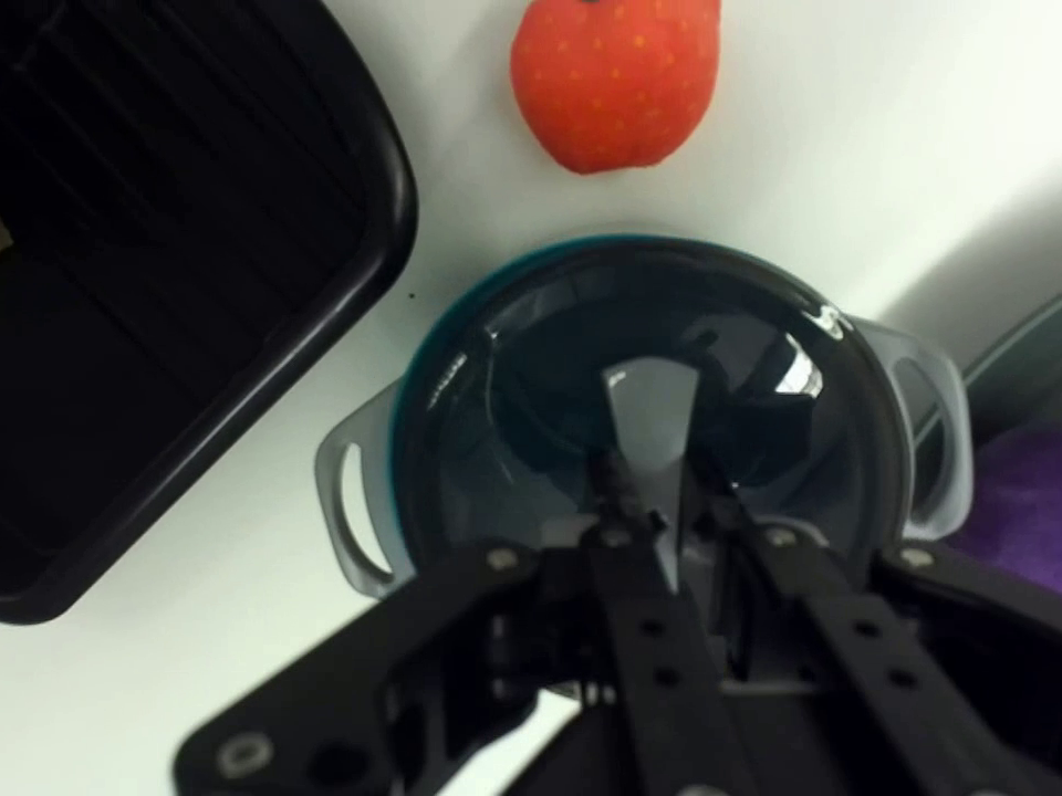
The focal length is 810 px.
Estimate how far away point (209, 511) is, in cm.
29.9
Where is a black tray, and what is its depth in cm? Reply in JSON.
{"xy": [118, 333], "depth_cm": 28.1}
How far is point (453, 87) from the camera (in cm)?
24.0
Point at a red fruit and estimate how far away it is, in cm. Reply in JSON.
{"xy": [615, 82], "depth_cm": 19.2}
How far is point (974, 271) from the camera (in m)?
0.23
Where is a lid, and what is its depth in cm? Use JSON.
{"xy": [549, 333], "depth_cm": 17.9}
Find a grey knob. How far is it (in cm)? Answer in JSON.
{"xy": [654, 402], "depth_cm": 17.2}
